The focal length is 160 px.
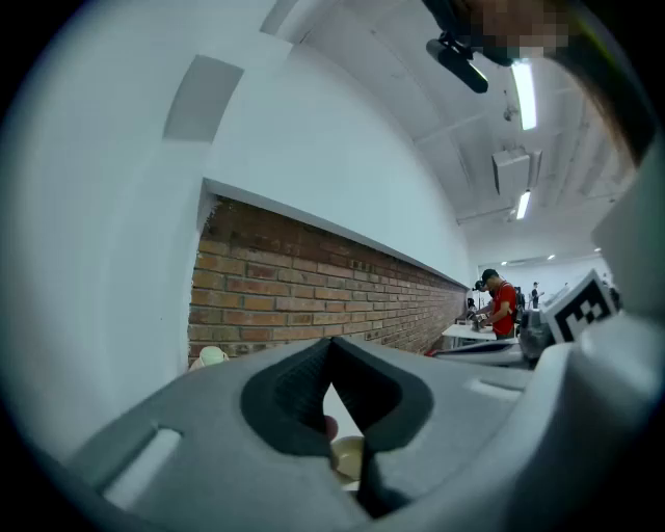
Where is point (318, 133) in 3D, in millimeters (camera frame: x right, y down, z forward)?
(-63, -586, 583)

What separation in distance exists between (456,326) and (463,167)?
8.299 feet

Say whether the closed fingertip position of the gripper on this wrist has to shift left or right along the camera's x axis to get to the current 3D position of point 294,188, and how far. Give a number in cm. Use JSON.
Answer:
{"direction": "left", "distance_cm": 13.7}

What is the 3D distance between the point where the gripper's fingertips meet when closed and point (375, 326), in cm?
94.0

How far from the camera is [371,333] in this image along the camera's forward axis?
0.912 metres

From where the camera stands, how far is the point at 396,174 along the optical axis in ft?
3.377

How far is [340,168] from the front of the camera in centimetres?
64.5

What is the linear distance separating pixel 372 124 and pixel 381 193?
25.36 inches

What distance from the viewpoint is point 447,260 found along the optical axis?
180.1cm

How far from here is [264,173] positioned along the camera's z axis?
1.414 ft

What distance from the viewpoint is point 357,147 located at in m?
0.759

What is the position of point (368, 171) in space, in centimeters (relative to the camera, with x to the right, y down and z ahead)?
(19.9, -51.2, 78.8)

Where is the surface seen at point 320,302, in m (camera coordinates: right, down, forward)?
(-0.055, 0.179, 0.706)

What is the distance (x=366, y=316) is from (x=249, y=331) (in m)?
0.637

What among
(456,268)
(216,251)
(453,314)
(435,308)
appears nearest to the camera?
(216,251)

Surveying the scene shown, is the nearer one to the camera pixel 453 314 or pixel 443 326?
pixel 443 326

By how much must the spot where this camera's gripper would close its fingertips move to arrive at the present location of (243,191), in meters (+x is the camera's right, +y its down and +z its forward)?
(-0.272, -0.268, 0.295)

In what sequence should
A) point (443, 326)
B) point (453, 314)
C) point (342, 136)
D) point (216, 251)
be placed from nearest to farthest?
point (216, 251) < point (342, 136) < point (443, 326) < point (453, 314)

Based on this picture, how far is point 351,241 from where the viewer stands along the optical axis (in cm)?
88.0

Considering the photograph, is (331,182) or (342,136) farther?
(342,136)

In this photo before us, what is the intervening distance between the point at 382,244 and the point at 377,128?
96.4cm

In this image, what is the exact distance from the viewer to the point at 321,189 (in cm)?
56.9

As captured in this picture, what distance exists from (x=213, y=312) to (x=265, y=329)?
7.72 inches

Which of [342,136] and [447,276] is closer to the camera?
[342,136]

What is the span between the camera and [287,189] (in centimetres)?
47.9

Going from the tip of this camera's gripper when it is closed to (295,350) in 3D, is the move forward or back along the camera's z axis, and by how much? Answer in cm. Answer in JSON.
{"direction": "back", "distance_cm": 2.3}

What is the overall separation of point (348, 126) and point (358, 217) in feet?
1.925
